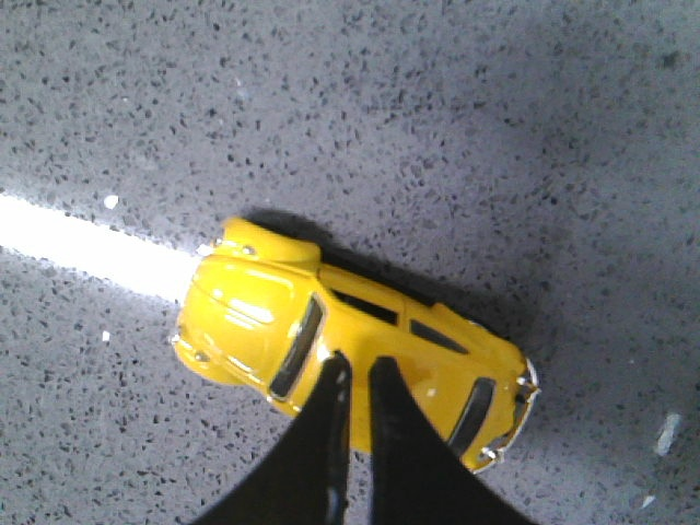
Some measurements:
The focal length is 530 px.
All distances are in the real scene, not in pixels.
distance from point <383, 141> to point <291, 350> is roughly 7.1 cm
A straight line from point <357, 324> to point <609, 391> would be 9.6 cm long.
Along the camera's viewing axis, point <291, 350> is 13.7 cm out.
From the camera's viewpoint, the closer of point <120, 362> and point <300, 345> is point <300, 345>.
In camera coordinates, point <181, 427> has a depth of 17.4 cm.
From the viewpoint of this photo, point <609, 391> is 17.6 cm away.
